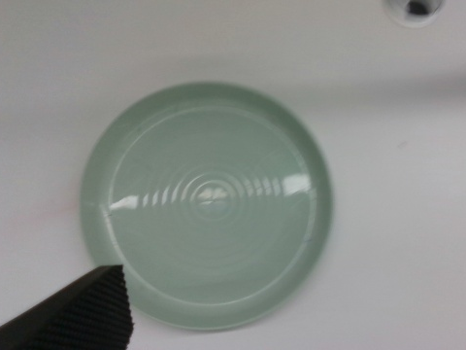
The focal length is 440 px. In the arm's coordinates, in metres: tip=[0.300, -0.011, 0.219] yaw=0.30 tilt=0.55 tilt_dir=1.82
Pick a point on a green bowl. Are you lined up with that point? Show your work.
Green bowl: pixel (207, 191)
Spot straight below the gripper: (296, 272)
Offset right in the picture ≈ -0.069 m
Offset up in the picture ≈ 0.059 m
Picture right, in the arm's axes = (cos(yaw), sin(yaw)) = (cos(0.30), sin(0.30)) = (0.955, 0.296)
Picture up, in the arm's axes = (-sin(yaw), cos(yaw)) = (-0.296, 0.955)
Move = offset right × picture right + offset up × picture up = -0.069 × (0.955, 0.296) + 0.059 × (-0.296, 0.955) = (-0.083, 0.036) m
New position = tip + move = (0.300, -0.011) + (-0.083, 0.036) = (0.217, 0.025) m
Length of the move = √((-0.083)² + 0.036²) = 0.090 m
Lined up (within 0.02 m)? 0.090 ≥ 0.02, so no
